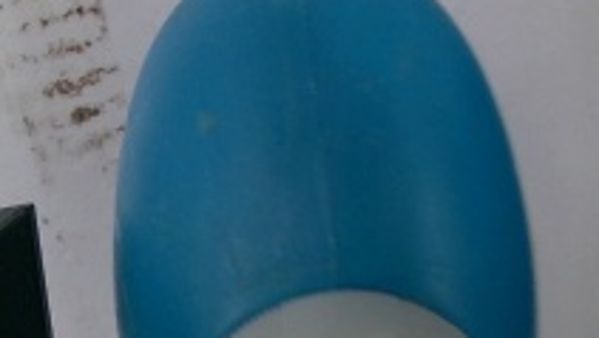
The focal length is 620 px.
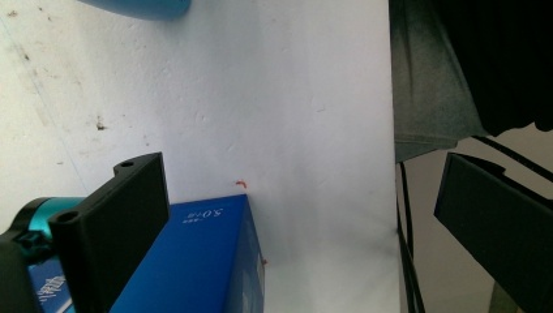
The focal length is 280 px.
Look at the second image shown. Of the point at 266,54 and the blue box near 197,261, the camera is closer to the blue box near 197,261.
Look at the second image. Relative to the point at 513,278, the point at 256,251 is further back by 20.2 centimetres.
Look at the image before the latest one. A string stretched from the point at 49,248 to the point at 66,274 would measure 1.2 centimetres.
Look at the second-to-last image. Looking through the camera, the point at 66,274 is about 23.7 centimetres away.
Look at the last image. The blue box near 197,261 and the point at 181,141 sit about 11.0 centimetres from each other.
